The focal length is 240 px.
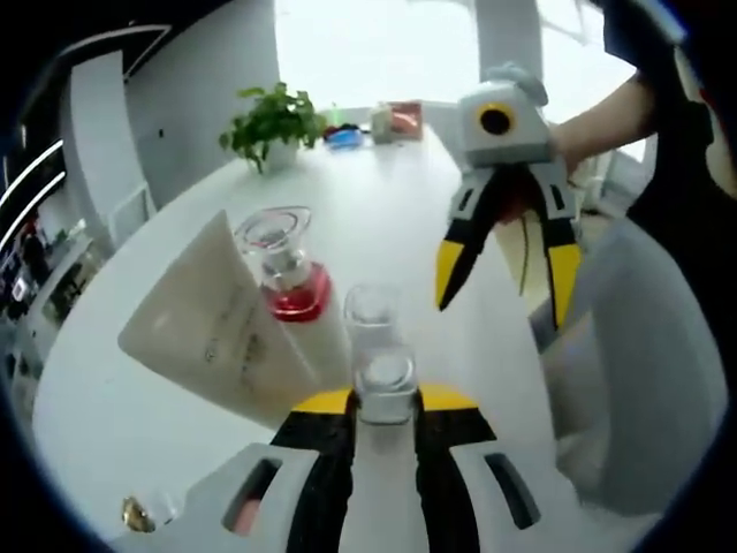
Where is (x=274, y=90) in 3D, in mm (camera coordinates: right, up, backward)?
(-378, 704, -677)

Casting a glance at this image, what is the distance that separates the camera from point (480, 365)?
0.22m

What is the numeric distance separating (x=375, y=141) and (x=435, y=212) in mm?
717

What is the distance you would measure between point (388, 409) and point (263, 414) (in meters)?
0.06

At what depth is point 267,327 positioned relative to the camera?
0.326 ft

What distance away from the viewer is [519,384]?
0.19 meters

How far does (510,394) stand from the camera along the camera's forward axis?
0.617ft

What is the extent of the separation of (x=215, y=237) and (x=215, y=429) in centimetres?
22.2

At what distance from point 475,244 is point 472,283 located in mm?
145

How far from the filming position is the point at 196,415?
0.18 m

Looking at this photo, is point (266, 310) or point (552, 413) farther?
point (552, 413)

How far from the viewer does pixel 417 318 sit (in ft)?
0.89

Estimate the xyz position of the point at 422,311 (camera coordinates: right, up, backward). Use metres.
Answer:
(0.055, -0.041, -0.277)

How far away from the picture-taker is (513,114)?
0.402ft

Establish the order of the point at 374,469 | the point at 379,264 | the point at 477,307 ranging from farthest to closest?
the point at 379,264 → the point at 477,307 → the point at 374,469

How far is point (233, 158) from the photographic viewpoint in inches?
85.22

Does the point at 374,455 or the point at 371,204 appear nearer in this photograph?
the point at 374,455
